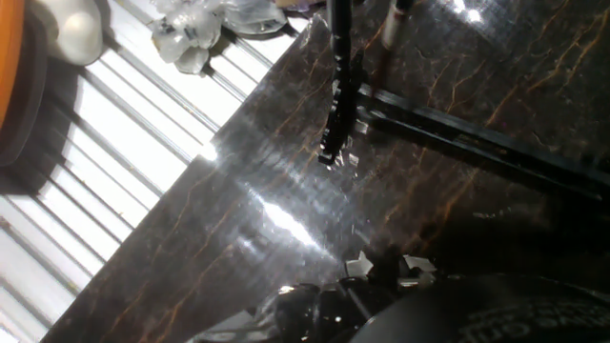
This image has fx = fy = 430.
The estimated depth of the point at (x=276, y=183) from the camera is 18 in.
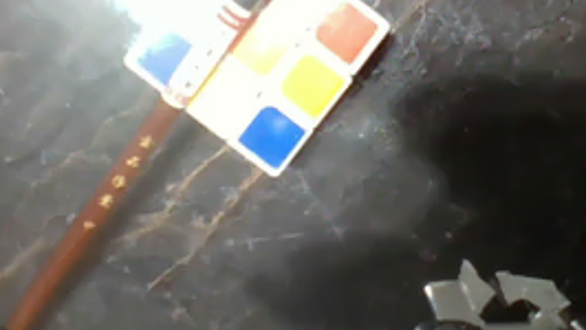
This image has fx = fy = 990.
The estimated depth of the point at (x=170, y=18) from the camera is 11 in.
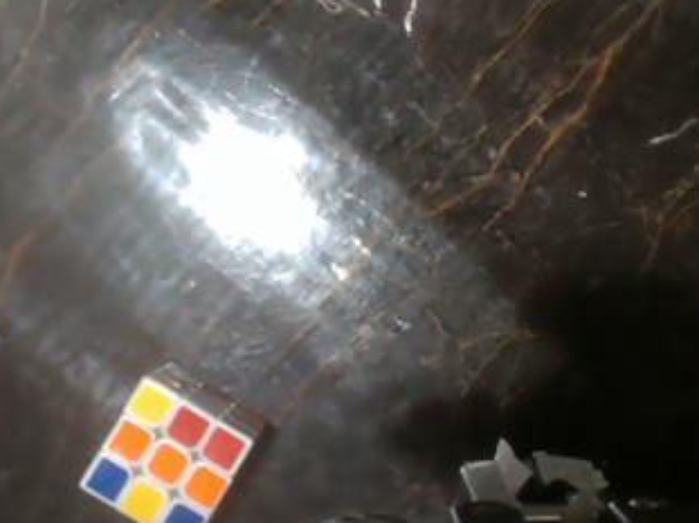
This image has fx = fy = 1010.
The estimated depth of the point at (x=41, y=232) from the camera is 19 in.
